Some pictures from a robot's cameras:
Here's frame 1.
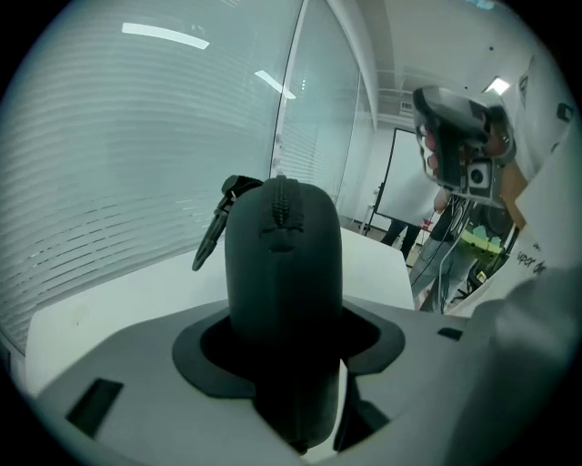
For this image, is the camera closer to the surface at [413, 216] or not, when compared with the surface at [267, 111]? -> No.
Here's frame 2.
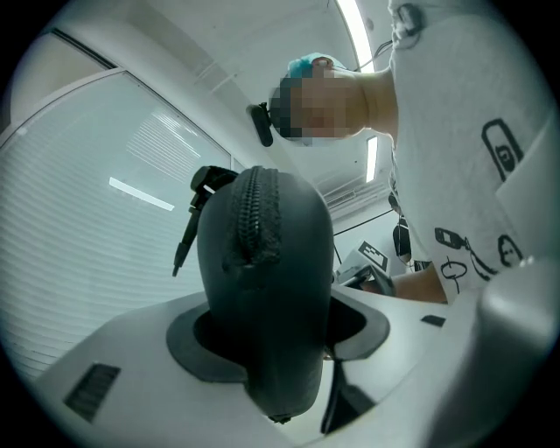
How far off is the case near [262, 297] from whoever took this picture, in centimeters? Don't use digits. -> Six centimetres.
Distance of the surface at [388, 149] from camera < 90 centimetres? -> No.
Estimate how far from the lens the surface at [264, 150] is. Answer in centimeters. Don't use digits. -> Two hundred one centimetres.
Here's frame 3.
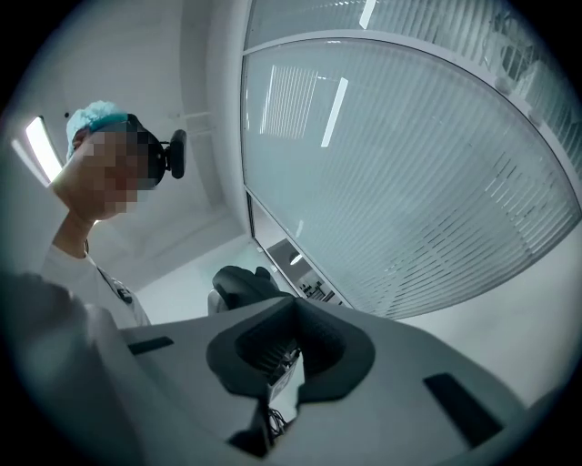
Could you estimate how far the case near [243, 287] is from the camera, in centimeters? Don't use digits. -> Fourteen centimetres.
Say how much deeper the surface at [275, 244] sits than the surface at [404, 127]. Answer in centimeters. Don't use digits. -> One hundred seventy-seven centimetres.
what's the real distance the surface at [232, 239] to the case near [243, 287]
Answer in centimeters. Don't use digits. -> Two hundred five centimetres.
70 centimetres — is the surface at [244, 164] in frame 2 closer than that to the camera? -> No.
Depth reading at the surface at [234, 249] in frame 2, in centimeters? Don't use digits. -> Six centimetres.
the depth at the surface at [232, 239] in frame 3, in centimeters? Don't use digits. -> Two hundred one centimetres.
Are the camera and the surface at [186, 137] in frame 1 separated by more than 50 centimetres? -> No.
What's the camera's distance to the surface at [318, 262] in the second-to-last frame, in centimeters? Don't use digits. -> Six centimetres.
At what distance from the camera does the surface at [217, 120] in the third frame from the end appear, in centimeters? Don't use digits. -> Twenty-nine centimetres.
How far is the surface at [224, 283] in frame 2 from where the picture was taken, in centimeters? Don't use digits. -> Six centimetres.
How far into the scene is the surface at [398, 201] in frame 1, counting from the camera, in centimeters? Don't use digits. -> One hundred thirteen centimetres.
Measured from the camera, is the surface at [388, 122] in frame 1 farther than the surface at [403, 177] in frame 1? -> Yes.
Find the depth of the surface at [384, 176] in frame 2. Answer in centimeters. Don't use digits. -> Two hundred eighty centimetres.
